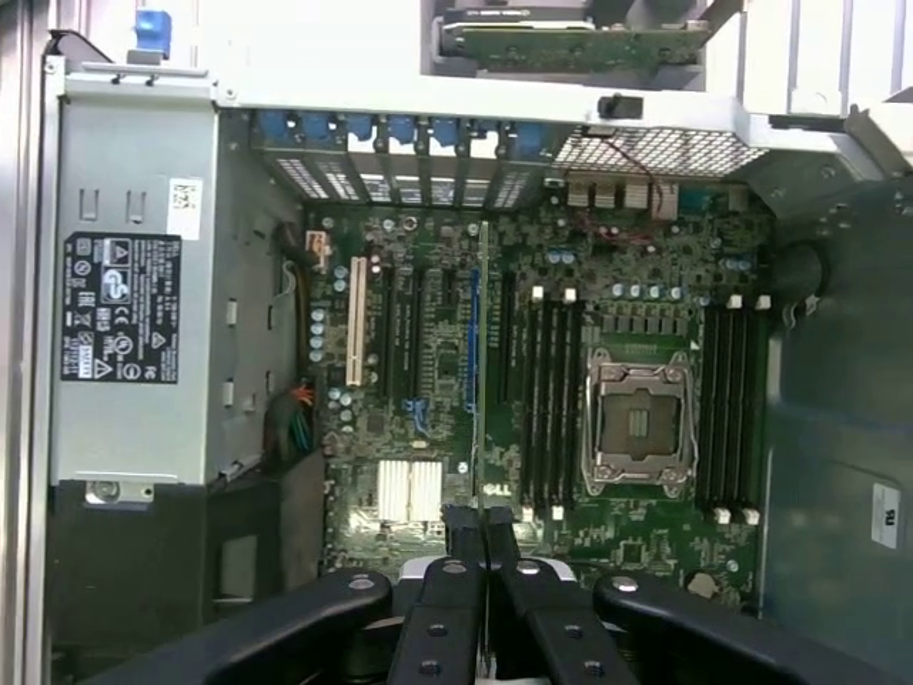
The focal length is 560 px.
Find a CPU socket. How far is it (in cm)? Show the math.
Location: (638, 424)
Edge pixels: (636, 483), (641, 364)
Size in the image = sqrt((641 - 636)**2 + (483 - 364)**2) = 119 px
Actual size ~ 8.2 cm
Distance from the camera = focal length * actual size / size in the image = 560 * 8.2 / 119 = 38.6 cm
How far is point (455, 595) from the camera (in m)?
0.096
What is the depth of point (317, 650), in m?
0.088
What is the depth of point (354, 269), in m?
0.372
